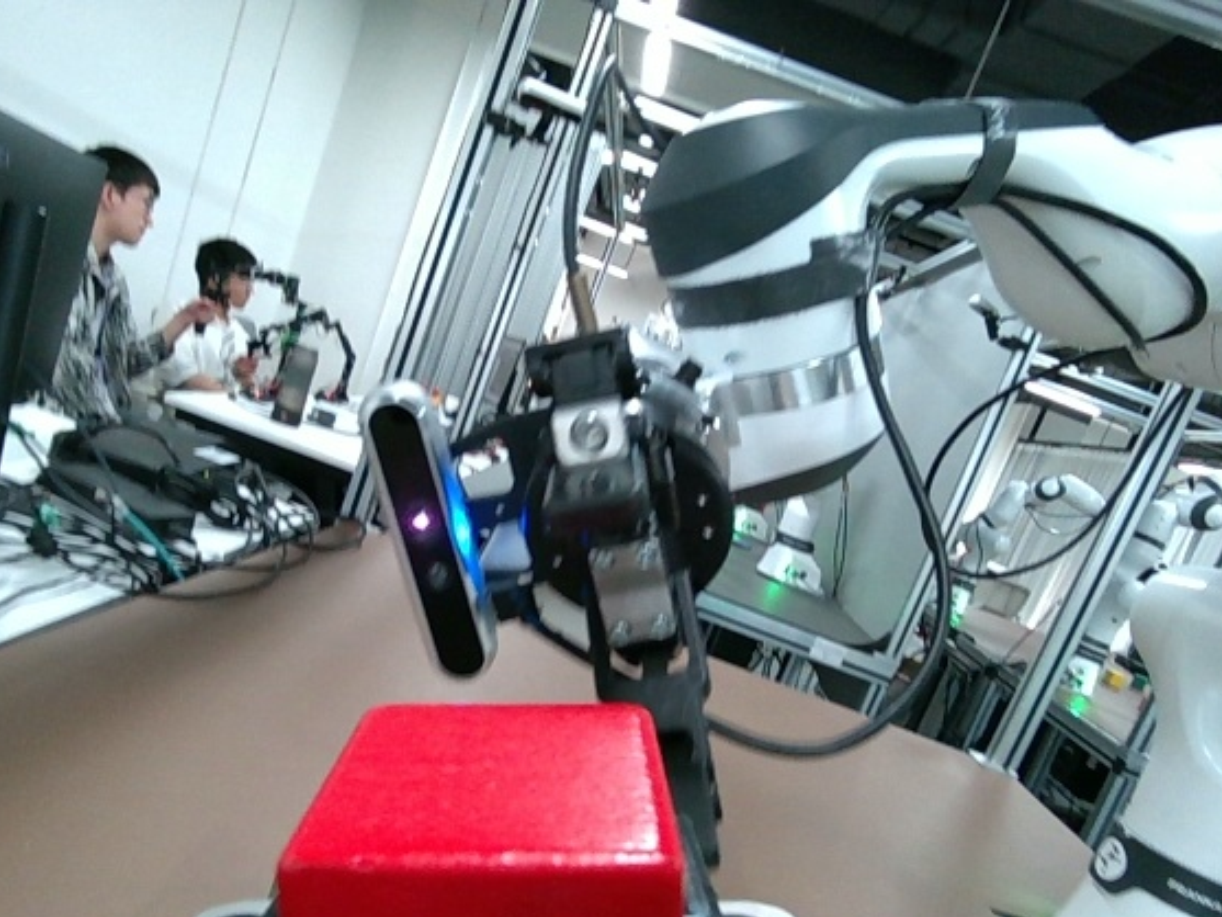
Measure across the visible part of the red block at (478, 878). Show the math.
Physical size ≈ 5.0 cm
Endpoints: (279, 878), (683, 878)
Size in pixels = 683 - 279 = 404 px
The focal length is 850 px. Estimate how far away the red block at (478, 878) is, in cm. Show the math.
Distance from the camera = focal length × physical size / size in pixels = 850 × 5.0 / 404 = 10.5 cm
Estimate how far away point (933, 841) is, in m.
1.025
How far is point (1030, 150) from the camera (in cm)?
44.3
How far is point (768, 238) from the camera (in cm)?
41.9
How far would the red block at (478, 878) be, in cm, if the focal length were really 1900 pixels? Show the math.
Distance from the camera = focal length × physical size / size in pixels = 1900 × 5.0 / 404 = 23.5 cm
